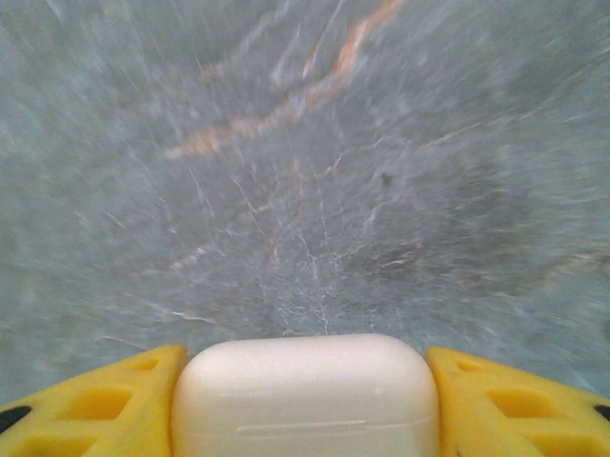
From the lens, the white charging case at (305, 395) is about 71 millimeters away.
Pixel (421, 392) is at a depth of 73 millimeters.
The direct distance between pixel (273, 129) and the white charging case at (305, 395) works out to 114 millimeters.
Seen from the camera, pixel (3, 202) lies at a depth of 239 millimeters.
The photo places pixel (449, 415) at a depth of 77 millimeters.
